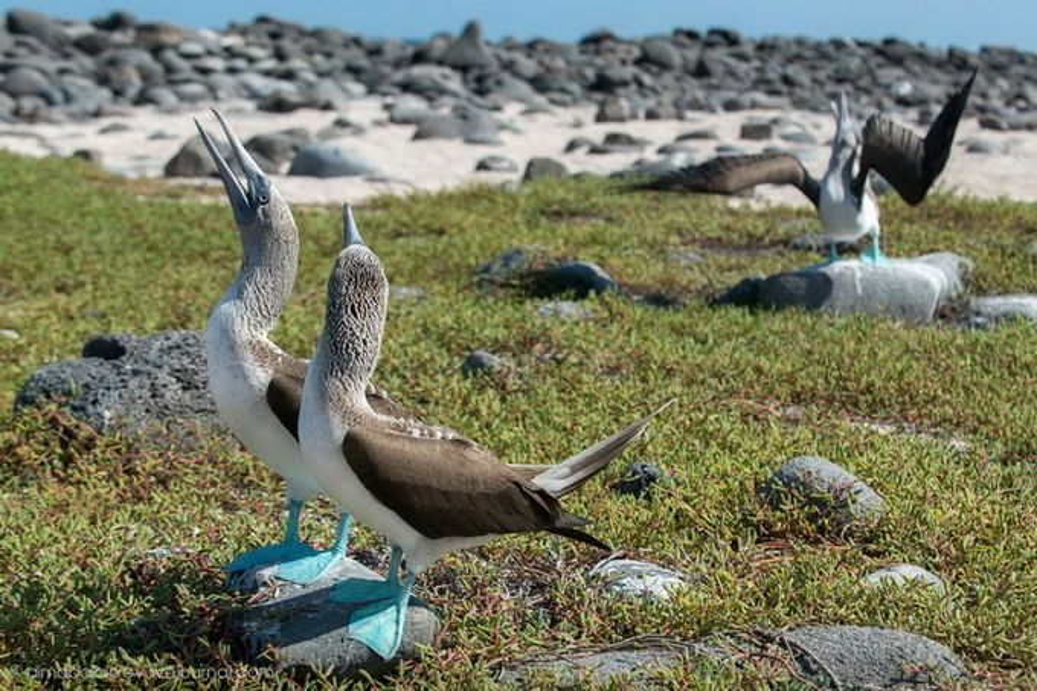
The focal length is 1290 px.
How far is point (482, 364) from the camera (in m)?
6.32
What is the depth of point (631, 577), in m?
3.81
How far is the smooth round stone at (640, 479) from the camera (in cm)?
474.6
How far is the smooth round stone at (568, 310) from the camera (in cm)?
764.1
